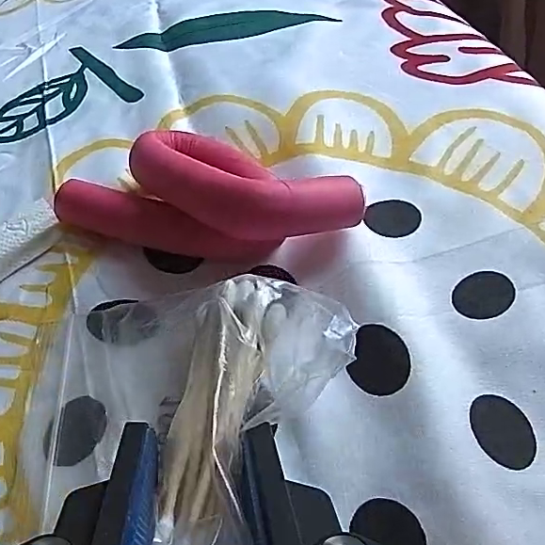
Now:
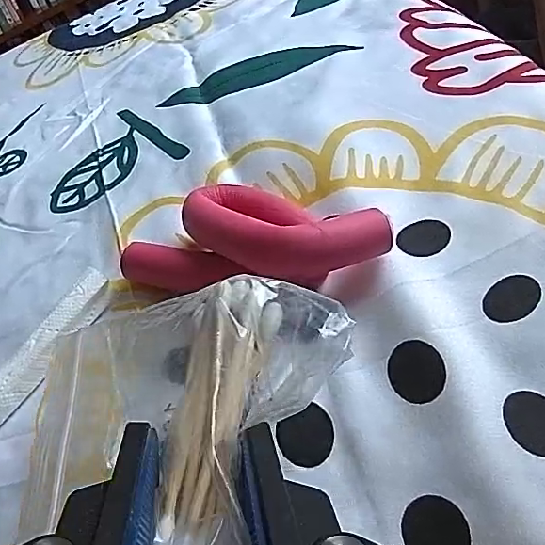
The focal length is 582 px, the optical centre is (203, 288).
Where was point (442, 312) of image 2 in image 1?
[409, 298]
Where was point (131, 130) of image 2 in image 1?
[82, 67]
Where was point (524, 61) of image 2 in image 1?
[508, 62]
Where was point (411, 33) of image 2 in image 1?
[393, 15]
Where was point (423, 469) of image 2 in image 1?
[378, 467]
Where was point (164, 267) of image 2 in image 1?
[103, 211]
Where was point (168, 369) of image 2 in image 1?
[94, 324]
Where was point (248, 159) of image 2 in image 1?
[207, 111]
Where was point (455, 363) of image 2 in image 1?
[420, 356]
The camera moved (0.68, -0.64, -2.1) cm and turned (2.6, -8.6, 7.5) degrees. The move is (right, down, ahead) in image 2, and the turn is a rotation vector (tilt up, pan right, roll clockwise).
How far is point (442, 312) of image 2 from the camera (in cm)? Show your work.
Same point in image 1: (409, 298)
Lens distortion: too large to triangulate
Depth by eye ≈ 16.0 cm
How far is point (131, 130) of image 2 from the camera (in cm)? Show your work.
Same point in image 1: (82, 67)
Lens distortion: too large to triangulate
Depth by eye ≈ 30.3 cm
